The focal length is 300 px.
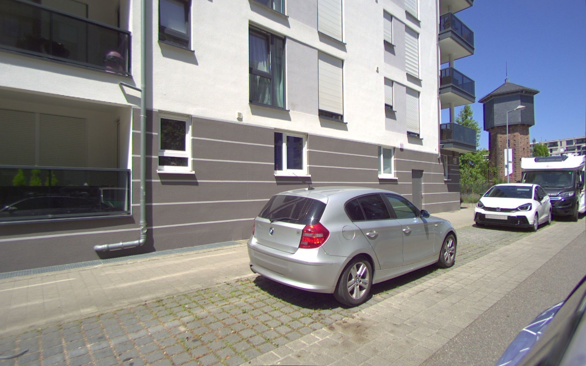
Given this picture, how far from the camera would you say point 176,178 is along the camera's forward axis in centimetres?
696

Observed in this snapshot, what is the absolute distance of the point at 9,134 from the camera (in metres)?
6.71

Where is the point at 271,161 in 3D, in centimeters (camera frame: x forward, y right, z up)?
(875, -50, 51)

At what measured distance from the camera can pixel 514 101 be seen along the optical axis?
48.7m

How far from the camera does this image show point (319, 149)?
395 inches

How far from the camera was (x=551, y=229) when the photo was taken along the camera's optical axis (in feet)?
32.5

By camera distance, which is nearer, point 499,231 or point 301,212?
point 301,212

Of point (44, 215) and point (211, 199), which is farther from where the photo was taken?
point (211, 199)

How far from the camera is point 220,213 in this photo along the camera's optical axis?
7.68 meters

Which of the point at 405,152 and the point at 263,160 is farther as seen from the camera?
the point at 405,152

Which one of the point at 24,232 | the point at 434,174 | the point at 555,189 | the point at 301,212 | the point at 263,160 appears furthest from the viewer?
the point at 434,174

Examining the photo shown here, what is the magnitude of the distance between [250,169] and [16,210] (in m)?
4.82

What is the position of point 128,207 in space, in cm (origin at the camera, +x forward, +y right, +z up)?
(639, -338, -57)

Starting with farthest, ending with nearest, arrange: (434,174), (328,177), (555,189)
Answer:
(434,174), (555,189), (328,177)

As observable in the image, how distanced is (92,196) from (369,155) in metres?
9.21

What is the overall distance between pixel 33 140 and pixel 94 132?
1.23 metres

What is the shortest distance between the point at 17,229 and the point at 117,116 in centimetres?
331

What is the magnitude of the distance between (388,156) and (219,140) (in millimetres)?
8128

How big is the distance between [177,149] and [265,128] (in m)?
2.58

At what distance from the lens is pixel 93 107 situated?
7.39 meters

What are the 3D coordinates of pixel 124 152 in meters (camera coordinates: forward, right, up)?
(6.96, -3.78, 0.59)

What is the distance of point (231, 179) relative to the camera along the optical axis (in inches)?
311

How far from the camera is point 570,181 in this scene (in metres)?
13.5
